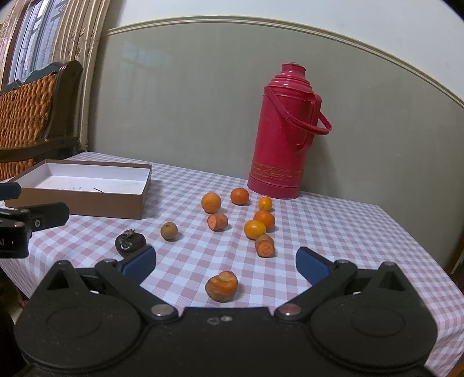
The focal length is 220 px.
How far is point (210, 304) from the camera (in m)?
0.210
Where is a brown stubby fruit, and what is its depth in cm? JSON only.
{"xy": [221, 287], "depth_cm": 20.9}
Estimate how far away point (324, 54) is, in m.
0.546
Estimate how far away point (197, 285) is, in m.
0.236
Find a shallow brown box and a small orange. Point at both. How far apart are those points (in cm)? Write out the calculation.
Shallow brown box: at (78, 177), depth ≈ 47.7 cm
Small orange: at (253, 228), depth ≈ 34.5 cm
Offset across the image ≈ 45.2 cm
Depth offset = 47.7 − 34.5 = 13.2 cm
Total distance = √(offset across the image² + depth offset²) = √(45.2² + 13.2²) = 47.1 cm
